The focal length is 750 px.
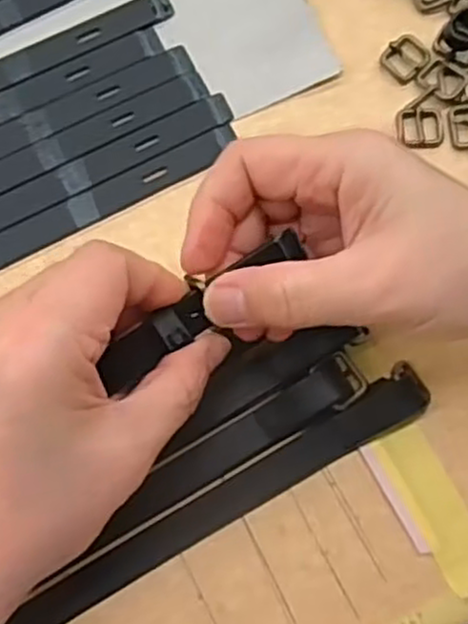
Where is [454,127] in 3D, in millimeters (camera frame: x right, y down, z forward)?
(107, -90, 361)

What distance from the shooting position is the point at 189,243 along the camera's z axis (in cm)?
27.0

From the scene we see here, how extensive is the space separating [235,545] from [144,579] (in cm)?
4.0

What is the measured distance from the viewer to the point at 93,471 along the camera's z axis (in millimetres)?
236

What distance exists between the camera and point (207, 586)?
0.317 metres

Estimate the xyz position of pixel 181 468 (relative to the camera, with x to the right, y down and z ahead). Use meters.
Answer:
(-0.022, 0.066, 0.322)

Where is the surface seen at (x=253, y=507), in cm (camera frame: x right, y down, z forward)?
(0.8, 8.2, 32.3)

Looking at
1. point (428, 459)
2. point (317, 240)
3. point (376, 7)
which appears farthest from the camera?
point (376, 7)

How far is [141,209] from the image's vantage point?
347 millimetres

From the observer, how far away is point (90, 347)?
232 millimetres

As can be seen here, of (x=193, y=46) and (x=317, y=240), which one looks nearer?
(x=317, y=240)

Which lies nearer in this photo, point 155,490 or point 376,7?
point 155,490

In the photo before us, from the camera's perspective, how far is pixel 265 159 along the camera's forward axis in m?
0.265

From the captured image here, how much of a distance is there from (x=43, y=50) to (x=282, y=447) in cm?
21.9

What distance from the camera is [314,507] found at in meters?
0.326

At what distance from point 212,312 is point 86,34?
0.572 feet

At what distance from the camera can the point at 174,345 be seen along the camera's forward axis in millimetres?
271

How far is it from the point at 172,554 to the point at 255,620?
0.139 ft

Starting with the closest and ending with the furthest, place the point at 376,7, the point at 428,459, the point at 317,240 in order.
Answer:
the point at 317,240
the point at 428,459
the point at 376,7

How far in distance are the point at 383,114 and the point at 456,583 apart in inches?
8.38

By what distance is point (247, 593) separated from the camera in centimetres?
31.7

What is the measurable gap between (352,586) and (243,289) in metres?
0.141

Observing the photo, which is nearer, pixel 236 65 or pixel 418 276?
pixel 418 276
